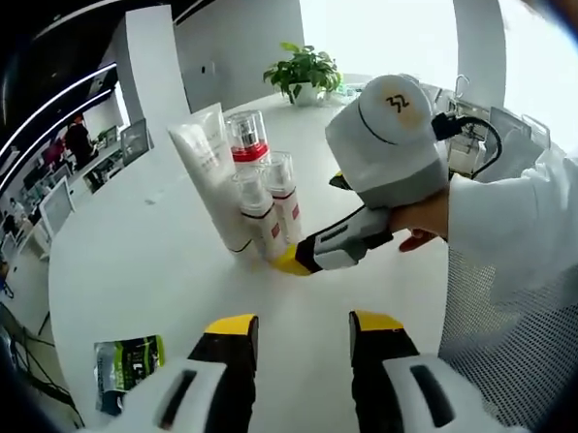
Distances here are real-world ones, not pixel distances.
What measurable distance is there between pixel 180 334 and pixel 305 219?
23.2cm

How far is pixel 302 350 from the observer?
0.166 m

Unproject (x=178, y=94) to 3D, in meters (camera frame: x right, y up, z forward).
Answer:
(-1.554, 1.702, 2.181)

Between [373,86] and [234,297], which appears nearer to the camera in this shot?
[373,86]

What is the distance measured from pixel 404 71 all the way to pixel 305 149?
2.149 meters

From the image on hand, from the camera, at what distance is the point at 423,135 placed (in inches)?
3.27

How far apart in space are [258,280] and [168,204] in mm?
297

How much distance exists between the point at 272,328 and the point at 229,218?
0.120 m

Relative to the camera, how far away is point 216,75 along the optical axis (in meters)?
2.434

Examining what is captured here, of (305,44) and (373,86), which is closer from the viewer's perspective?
(373,86)

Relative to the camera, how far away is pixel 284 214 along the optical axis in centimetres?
22.5

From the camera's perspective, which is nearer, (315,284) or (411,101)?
(411,101)

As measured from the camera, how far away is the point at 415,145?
0.089m

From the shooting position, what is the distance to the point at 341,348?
161mm

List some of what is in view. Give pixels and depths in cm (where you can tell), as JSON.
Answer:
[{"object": "green printed packet", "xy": [128, 363]}, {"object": "mesh chair", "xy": [488, 318]}, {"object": "potted plant", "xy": [305, 73], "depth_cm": 79.6}, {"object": "red band", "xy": [249, 154]}, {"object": "white tube", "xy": [205, 167], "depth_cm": 16.1}, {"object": "white table", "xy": [130, 268], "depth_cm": 26.8}]

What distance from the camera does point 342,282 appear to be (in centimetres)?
21.6

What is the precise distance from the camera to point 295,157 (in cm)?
46.3

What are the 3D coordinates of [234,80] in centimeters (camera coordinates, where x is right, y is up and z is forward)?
(-81.9, 197.5, 243.5)
